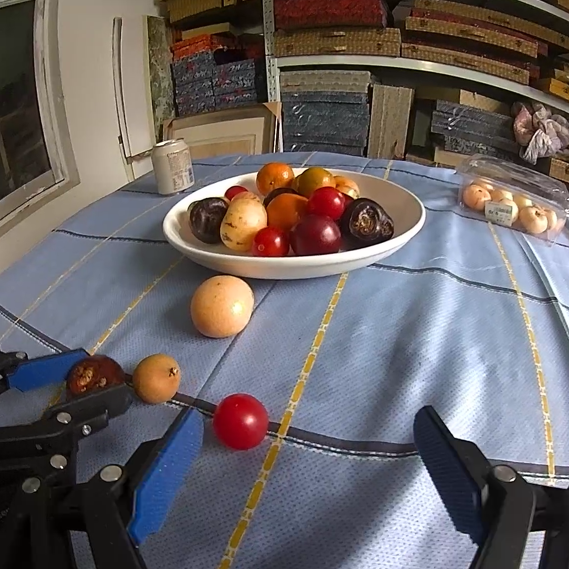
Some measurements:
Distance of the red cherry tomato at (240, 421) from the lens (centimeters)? 13.3
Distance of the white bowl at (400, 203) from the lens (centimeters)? 30.4
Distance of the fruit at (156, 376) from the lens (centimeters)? 15.2
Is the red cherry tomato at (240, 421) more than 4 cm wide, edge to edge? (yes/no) No
